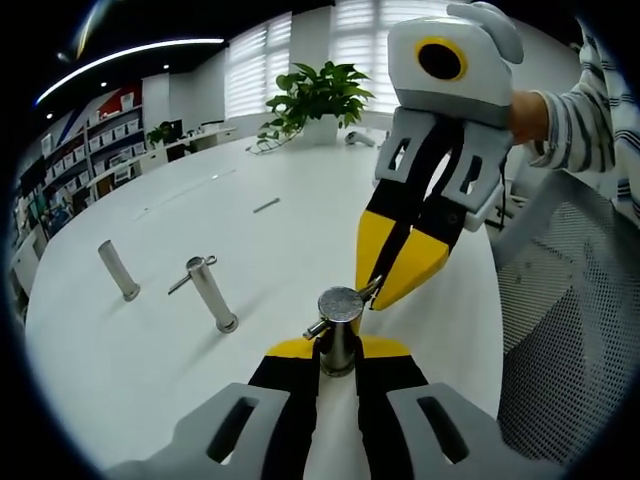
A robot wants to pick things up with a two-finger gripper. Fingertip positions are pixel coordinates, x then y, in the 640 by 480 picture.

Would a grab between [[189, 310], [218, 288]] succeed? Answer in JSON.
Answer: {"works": false, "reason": "too_narrow"}

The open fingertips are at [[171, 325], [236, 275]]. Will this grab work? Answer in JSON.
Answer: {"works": true}

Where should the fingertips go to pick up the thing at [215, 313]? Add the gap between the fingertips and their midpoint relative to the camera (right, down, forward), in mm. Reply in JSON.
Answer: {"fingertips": [[170, 315], [243, 283]], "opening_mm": 60, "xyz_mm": [-86, 37, 119]}

